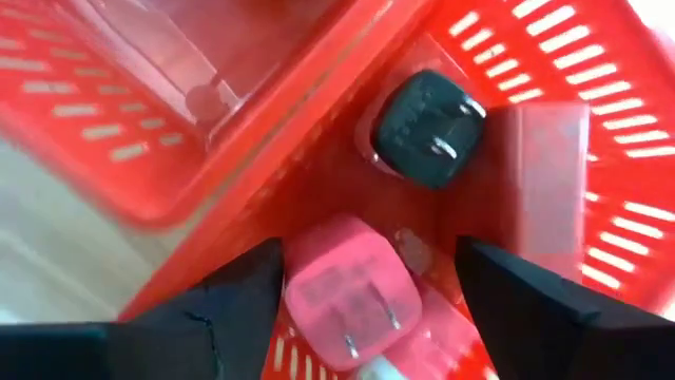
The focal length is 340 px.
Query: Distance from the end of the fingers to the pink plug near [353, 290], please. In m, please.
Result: 0.022
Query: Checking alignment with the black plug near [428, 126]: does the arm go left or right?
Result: right
